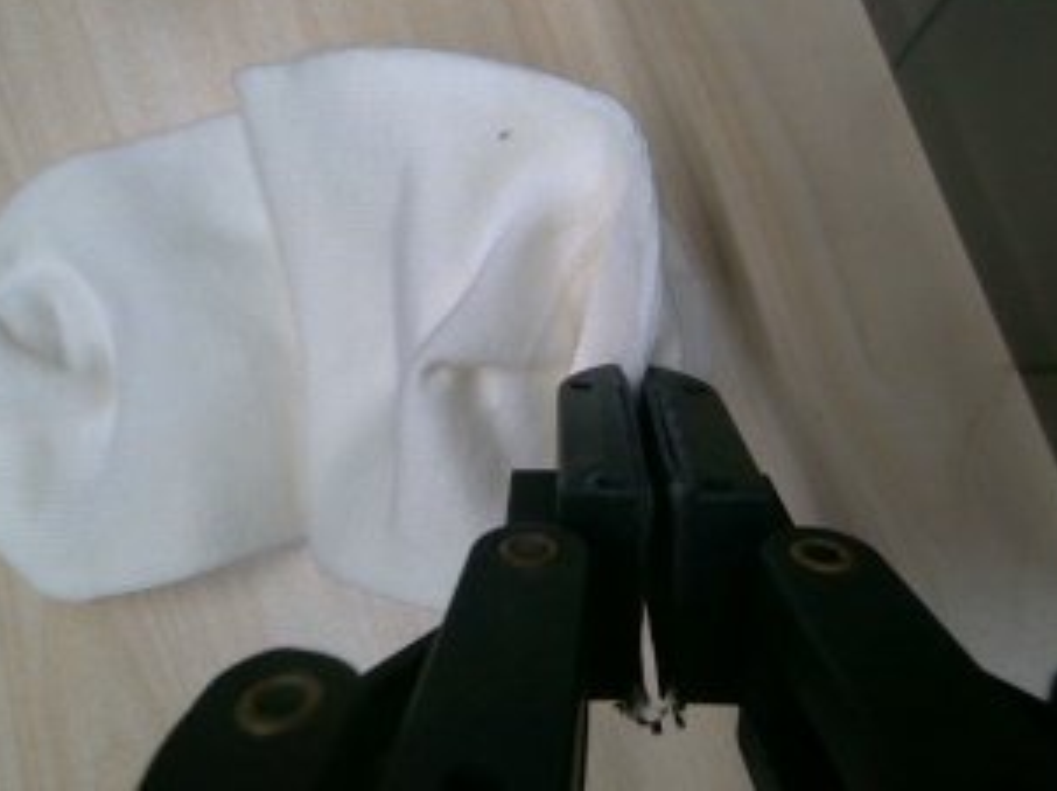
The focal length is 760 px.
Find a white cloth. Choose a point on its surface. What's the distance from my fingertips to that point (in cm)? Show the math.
Where the fingertips would meet: pixel (615, 415), depth ≈ 11.2 cm
White cloth: pixel (281, 306), depth ≈ 12.8 cm
Forward = object depth - fingertip depth = 12.8 - 11.2 = 1.6 cm
Right of the fingertips ≈ -5.5 cm
Down from the fingertips ≈ -1.7 cm
Straight-line distance = √(forward² + right² + down²) = √(1.6² + (-5.5)² + (-1.7)²) = 6.0 cm
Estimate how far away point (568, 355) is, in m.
0.123
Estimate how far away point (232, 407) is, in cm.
13.7
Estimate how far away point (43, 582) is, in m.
0.136
